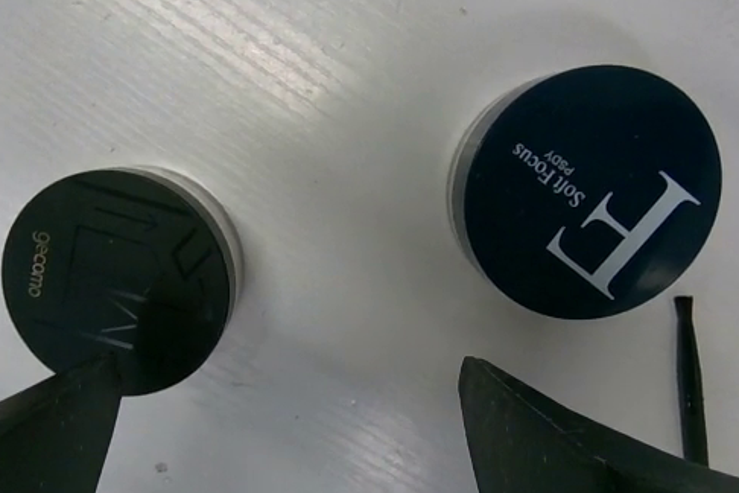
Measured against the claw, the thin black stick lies right.
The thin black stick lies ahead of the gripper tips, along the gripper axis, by 2.0 cm.
